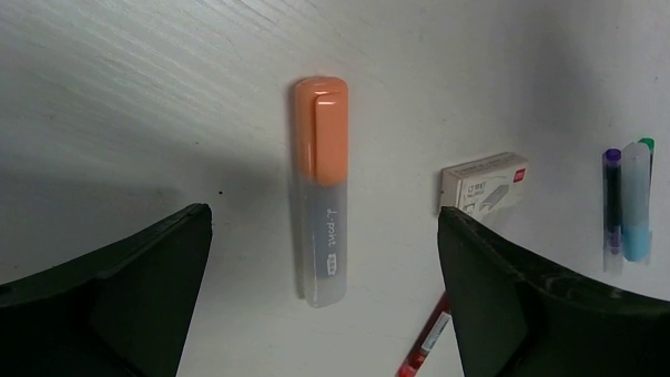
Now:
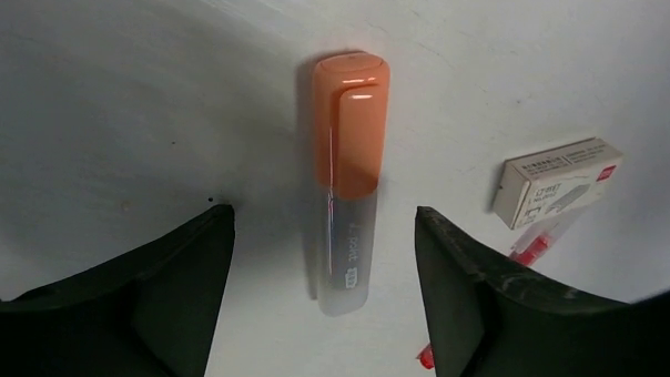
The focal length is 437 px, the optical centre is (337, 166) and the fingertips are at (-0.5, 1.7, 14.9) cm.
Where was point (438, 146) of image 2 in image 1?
[390, 155]
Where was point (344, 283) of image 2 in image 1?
[326, 269]
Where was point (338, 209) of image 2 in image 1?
[318, 195]
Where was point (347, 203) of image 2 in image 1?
[325, 190]
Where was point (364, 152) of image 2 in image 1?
[335, 147]
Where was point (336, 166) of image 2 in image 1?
[315, 158]
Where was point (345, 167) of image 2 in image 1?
[322, 159]
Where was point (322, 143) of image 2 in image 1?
[303, 141]
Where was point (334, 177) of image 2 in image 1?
[314, 167]
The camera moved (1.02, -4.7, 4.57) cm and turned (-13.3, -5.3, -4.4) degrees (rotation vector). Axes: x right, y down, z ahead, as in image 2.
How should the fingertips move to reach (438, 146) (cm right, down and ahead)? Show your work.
Match in image 1: (390, 155)
Lens distortion: small
Corrected for the turn = (390, 155) rotated by (13.3, 5.3, 4.4) degrees = (439, 56)
Shift in y = 56 - 146 = -90 px
Pixels from centre = 56 - 166 = -110 px
Depth = (focal length × move down - pixels from centre × move ahead) / shift = (437 × (-4.7) - (-110) × 4.57) / (-90) = (-2053.9 - (-502.7)) / (-90) = -1551.2 / (-90) = 17.2 cm
Right of the camera = (x - centre x) × depth / focal length = (438 - 337) × 17.2 / 437 = 4.0 cm
Down from the camera = (y - centre y) × depth / focal length = (146 - 166) × 17.2 / 437 = -0.8 cm
From the fingertips = (right, down, depth) - fingertips = (4.0, -0.8, 17.2) - (-0.5, 1.7, 14.9) = (4.5, -2.5, 2.3) cm
Is that point where the fingertips would close? no
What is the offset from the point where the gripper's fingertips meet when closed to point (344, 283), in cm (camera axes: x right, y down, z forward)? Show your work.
Match in image 1: (326, 269)
Lens distortion: small
Corrected for the turn = (326, 269) rotated by (13.3, 5.3, 4.4) degrees = (363, 166)
Shift in y = 166 - 283 = -117 px
Pixels from centre = 166 - 166 = 0 px
Depth = (focal length × move down - pixels from centre × move ahead) / shift = (437 × (-4.7) - 0 × 4.57) / (-117) = (-2053.9 - 0) / (-117) = -2053.9 / (-117) = 17.6 cm
Right of the camera = (x - centre x) × depth / focal length = (344 - 337) × 17.6 / 437 = 0.3 cm
Down from the camera = (y - centre y) × depth / focal length = (283 - 166) × 17.6 / 437 = 4.7 cm
From the fingertips = (right, down, depth) - fingertips = (0.3, 4.7, 17.6) - (-0.5, 1.7, 14.9) = (0.8, 3.0, 2.7) cm
Is that point where the fingertips would close? no
